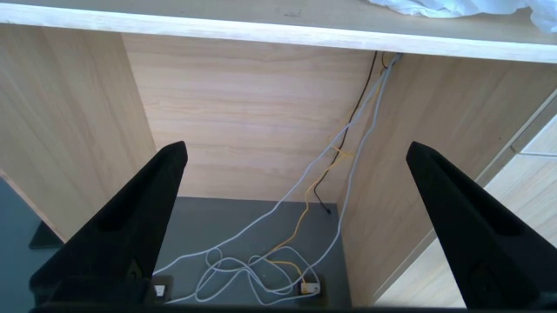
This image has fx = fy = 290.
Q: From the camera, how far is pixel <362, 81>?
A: around 947 millimetres
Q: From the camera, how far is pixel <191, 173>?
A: around 1281 millimetres
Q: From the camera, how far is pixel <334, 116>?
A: around 1051 millimetres
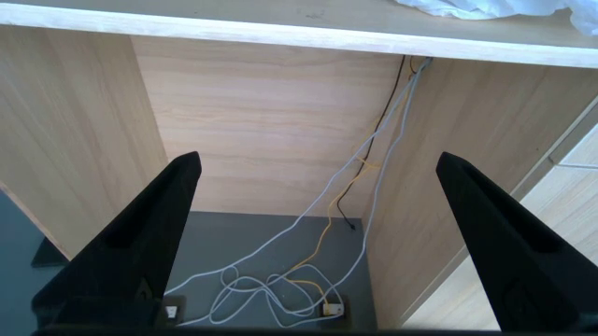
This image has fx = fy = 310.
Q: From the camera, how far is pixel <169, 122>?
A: around 1046 millimetres
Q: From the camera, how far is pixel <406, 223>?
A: around 942 millimetres
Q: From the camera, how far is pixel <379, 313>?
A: around 1148 millimetres
